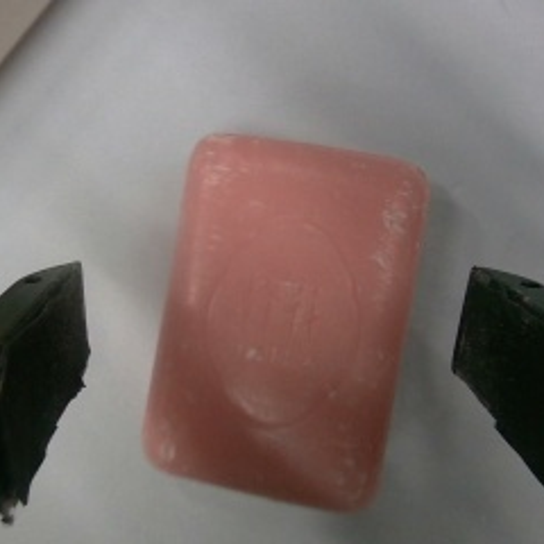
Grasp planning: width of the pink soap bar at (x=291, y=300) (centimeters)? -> 5 cm.
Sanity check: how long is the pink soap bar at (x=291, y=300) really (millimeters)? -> 75 mm.
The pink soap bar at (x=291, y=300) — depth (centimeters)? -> 10 cm.
